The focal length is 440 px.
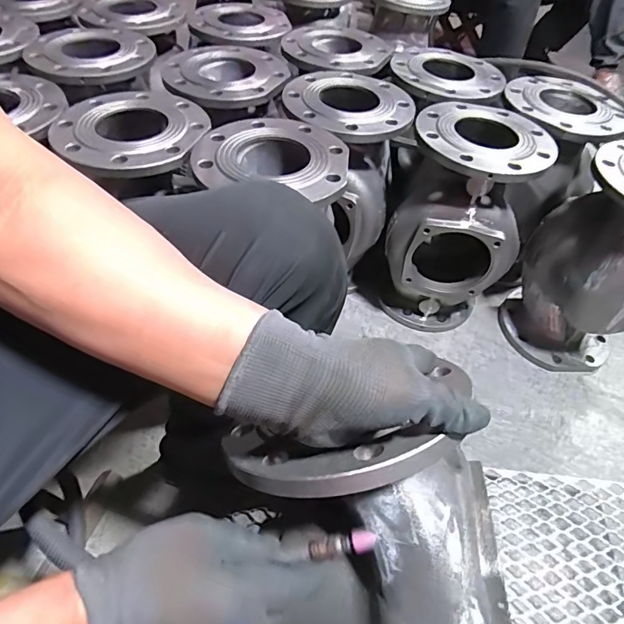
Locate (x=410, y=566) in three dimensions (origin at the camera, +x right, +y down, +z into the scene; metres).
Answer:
(0.069, 0.180, 0.314)

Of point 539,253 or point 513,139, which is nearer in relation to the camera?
point 513,139

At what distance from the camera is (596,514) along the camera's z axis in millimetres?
630

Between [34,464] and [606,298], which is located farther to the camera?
[606,298]

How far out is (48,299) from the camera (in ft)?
0.88

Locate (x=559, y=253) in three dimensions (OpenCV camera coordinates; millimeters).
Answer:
(419, -99, 753)

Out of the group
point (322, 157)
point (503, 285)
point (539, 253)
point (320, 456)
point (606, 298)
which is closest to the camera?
point (320, 456)

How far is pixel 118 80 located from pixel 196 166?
32.6cm

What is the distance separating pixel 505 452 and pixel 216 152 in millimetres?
645

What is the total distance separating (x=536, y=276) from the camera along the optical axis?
2.780 ft

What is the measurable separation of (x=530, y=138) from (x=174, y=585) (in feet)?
2.38

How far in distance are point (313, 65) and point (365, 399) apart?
2.482 feet

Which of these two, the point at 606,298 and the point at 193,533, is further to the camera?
the point at 606,298

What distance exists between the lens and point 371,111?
694mm

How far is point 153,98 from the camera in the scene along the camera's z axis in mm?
682

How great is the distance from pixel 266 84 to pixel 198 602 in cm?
73.0

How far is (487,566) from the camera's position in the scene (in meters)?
0.33

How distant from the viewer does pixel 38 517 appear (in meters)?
0.41

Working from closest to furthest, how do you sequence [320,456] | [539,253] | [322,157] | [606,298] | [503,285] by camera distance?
[320,456] → [322,157] → [606,298] → [539,253] → [503,285]

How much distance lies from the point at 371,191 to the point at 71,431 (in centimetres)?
58.6

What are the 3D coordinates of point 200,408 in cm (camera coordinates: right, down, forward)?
(-12.9, 11.2, 51.4)

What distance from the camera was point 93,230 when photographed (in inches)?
11.17

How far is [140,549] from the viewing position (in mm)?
295
